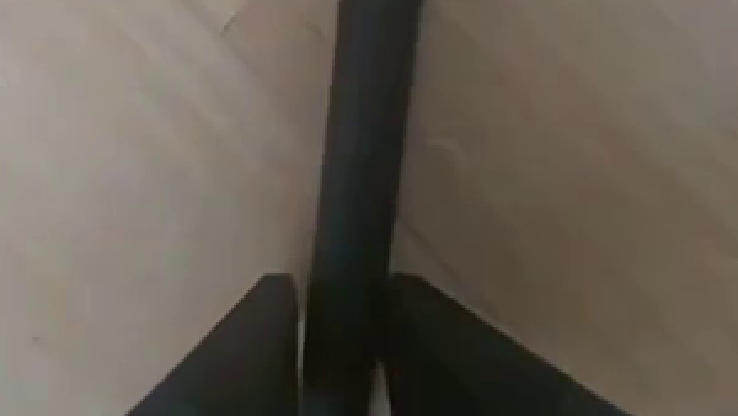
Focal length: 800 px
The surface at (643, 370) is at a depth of 3.5 inches.
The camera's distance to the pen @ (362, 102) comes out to 3.2 inches.
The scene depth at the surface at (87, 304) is 3.7 inches.
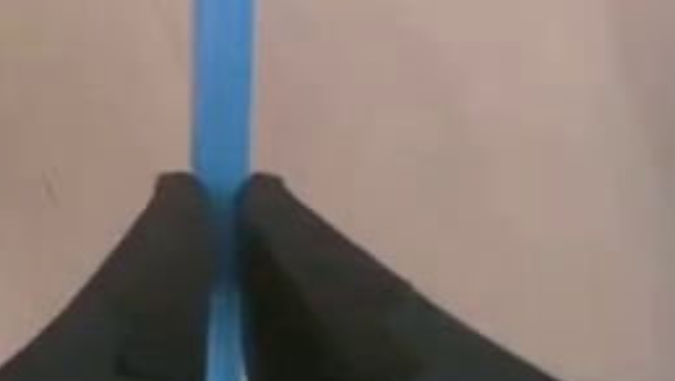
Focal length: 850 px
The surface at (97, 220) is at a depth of 6.8 inches.
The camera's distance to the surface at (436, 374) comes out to 2.6 inches.
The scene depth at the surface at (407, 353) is 2.7 inches.
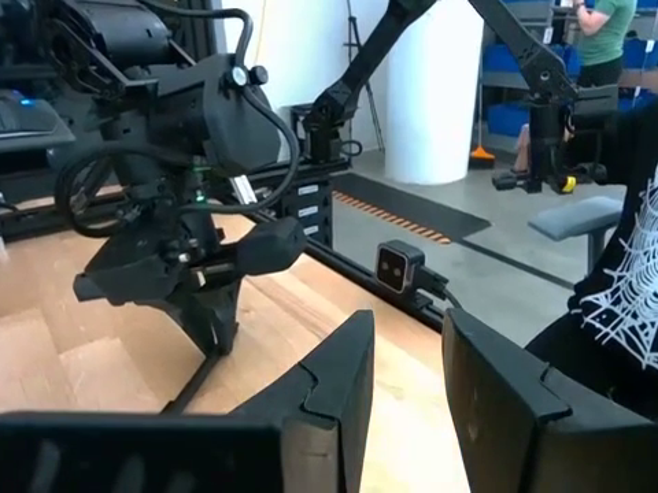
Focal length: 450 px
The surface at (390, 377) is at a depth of 14.4 inches.
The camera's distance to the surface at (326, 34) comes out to 139.6 inches.
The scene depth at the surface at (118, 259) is 13.1 inches.
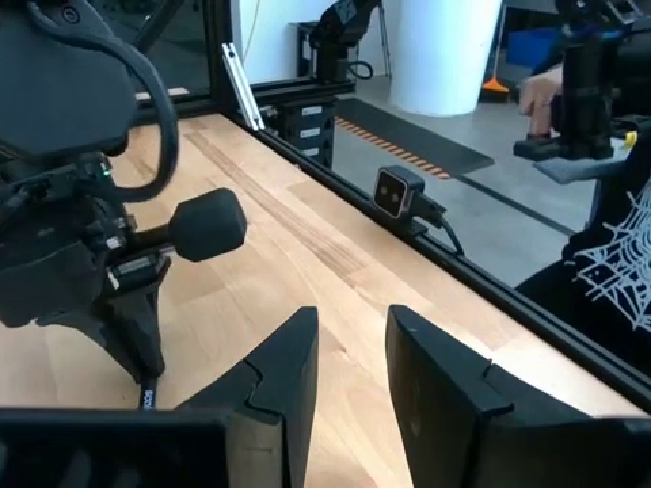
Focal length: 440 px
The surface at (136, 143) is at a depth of 25.0 inches.
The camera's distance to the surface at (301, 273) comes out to 16.0 inches.
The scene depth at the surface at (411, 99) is 135.2 inches.
